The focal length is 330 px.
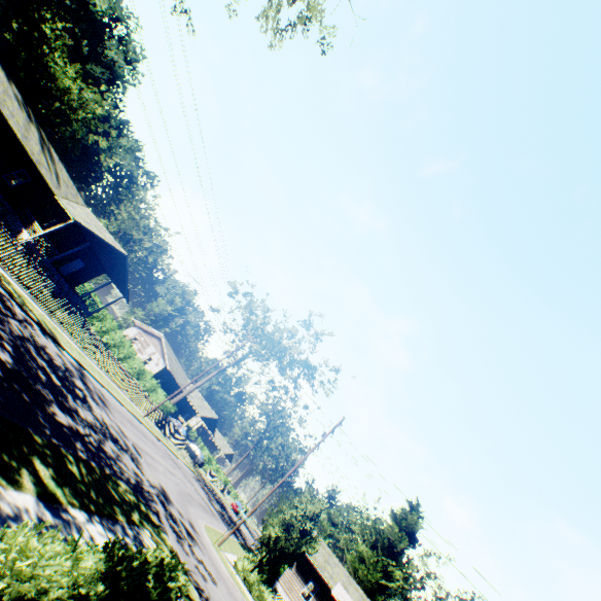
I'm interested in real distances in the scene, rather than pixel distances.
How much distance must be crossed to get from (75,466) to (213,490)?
4650 centimetres

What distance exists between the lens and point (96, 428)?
44.6ft

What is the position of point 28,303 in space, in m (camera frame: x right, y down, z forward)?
(-13.38, 0.09, 16.41)

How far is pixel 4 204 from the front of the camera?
2795 centimetres

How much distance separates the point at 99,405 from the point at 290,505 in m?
14.2

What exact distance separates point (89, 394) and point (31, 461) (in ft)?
33.8

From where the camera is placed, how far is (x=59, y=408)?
36.8 ft

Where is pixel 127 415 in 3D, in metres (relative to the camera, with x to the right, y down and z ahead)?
(-11.68, 7.68, 22.64)

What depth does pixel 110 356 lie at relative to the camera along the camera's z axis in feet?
81.8

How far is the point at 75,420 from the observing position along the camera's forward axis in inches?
472

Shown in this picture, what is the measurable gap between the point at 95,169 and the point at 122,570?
8354cm

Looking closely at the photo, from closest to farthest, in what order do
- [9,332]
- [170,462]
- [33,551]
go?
1. [33,551]
2. [9,332]
3. [170,462]

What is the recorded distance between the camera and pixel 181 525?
53.9ft

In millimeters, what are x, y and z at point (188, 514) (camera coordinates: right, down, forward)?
(-6590, 12571, 19985)

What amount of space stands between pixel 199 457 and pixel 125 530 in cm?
4366

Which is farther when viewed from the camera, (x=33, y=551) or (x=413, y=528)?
(x=413, y=528)

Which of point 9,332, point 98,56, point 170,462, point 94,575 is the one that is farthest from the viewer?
point 98,56

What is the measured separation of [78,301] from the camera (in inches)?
1253

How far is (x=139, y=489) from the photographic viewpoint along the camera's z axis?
539 inches

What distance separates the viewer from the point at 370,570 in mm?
40429

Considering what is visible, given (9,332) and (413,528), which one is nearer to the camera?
(9,332)

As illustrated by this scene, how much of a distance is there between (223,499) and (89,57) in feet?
284

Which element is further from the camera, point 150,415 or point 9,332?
point 150,415
